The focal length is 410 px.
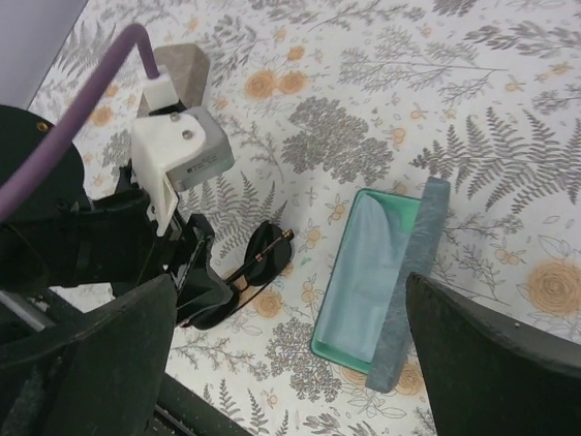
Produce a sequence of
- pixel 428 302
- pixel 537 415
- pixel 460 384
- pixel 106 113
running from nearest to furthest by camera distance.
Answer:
pixel 537 415 → pixel 460 384 → pixel 428 302 → pixel 106 113

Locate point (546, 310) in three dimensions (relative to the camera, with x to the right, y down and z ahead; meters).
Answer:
(0.206, 0.074, 0.318)

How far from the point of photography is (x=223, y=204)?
454 mm

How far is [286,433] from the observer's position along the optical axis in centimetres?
36.1

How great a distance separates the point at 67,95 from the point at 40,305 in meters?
0.308

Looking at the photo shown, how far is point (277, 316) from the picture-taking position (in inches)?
15.59

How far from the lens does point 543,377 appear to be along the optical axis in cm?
6.6

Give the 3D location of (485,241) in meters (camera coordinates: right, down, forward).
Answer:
(0.170, 0.020, 0.349)

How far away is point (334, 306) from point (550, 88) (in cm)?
27.8

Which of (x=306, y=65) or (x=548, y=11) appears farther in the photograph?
(x=306, y=65)

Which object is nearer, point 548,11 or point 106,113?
point 548,11

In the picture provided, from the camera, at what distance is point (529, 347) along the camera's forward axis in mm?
78

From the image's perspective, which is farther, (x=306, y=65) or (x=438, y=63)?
(x=306, y=65)

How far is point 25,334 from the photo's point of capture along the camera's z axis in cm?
48.8

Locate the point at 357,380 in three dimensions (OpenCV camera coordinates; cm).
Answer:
(5.9, 14.5, 35.4)

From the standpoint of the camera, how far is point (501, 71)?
38.6 cm

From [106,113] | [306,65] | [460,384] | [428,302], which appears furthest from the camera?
[106,113]

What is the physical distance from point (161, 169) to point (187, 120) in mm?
35

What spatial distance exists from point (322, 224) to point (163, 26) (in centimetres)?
38.2

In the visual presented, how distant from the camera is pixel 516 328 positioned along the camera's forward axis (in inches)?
3.56

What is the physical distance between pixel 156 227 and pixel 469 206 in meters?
0.268

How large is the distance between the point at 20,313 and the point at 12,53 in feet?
1.433

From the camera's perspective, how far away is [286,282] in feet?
1.320
